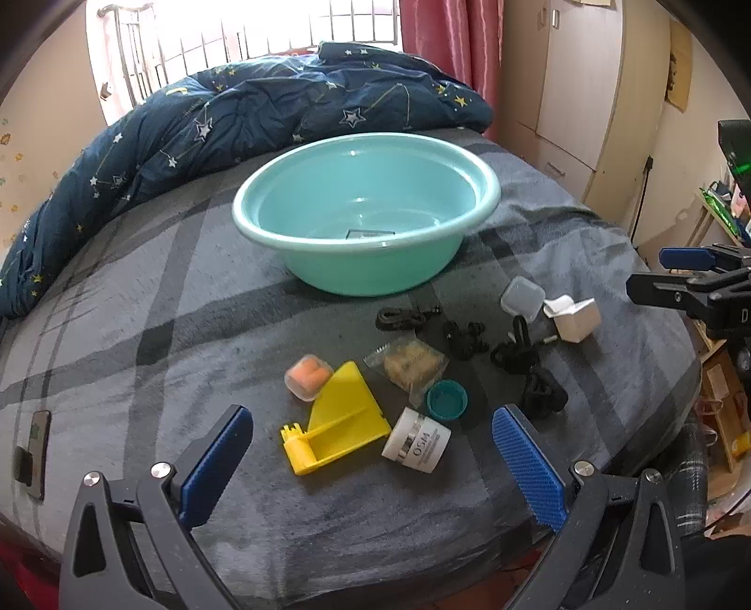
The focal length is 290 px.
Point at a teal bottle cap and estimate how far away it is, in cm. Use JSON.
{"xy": [447, 400], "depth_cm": 21.0}
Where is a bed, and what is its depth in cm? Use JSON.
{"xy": [141, 329], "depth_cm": 28.1}
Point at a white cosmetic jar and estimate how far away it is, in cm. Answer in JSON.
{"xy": [417, 440], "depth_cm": 17.0}
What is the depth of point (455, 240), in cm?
24.8
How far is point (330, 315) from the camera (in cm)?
27.1
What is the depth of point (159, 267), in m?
0.351
